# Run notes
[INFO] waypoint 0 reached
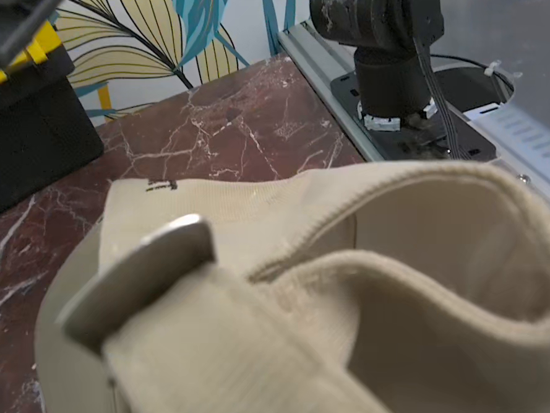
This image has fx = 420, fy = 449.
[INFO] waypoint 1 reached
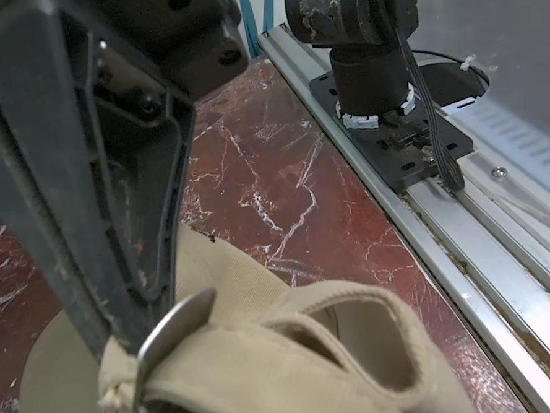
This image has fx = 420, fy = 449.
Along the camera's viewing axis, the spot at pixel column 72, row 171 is 9.1 cm out.
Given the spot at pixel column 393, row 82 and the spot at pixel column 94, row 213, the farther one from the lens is the spot at pixel column 393, row 82.
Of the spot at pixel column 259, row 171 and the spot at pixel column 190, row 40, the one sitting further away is the spot at pixel column 259, row 171.
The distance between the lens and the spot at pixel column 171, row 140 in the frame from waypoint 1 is 13.0 cm.
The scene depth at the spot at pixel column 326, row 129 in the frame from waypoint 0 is 42.9 cm.
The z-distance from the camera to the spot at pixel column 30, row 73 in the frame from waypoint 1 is 9.0 cm.
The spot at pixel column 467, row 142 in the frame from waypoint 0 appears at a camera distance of 33.6 cm.
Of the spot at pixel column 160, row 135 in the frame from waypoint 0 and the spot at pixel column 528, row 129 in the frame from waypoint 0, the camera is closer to the spot at pixel column 528, row 129 in the frame from waypoint 0.
